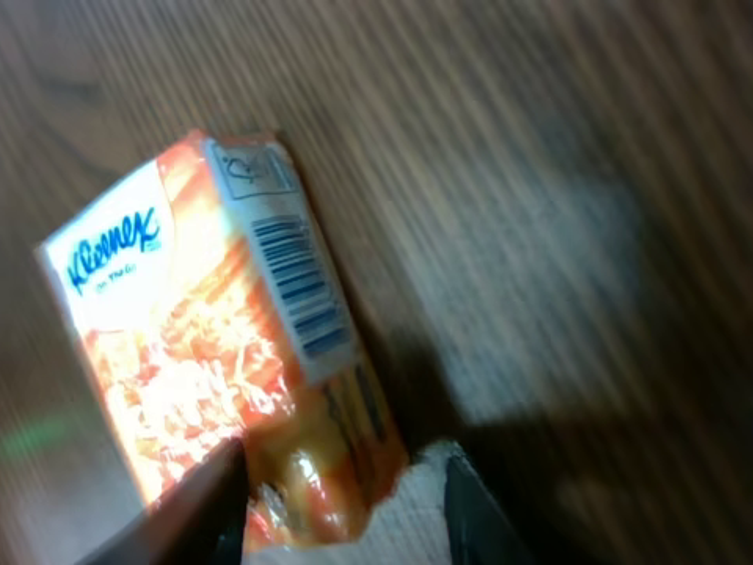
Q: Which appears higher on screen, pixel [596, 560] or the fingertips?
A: The fingertips.
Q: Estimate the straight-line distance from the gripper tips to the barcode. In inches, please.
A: 1.2 in.
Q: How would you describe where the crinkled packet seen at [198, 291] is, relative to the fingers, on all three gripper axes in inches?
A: Left: 1.0 in, up: 1.2 in, forward: 0.4 in.
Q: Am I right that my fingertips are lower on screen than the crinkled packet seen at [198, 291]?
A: Yes.
